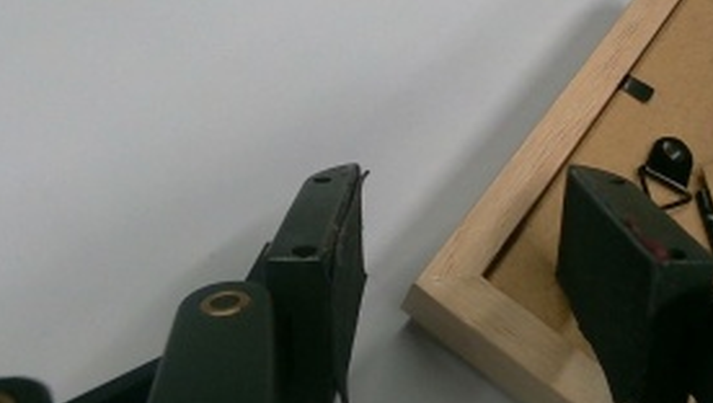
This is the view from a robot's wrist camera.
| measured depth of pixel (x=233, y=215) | 5.3in. |
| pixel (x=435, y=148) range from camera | 5.7in. |
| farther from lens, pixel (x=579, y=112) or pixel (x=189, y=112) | Pixel (x=189, y=112). |
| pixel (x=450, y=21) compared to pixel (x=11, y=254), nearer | Pixel (x=11, y=254). |
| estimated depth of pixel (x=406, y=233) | 5.3in. |
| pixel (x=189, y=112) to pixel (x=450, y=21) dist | 3.0in. |
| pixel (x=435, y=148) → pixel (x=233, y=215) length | 2.1in. |
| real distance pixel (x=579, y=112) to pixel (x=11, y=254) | 5.0in. |
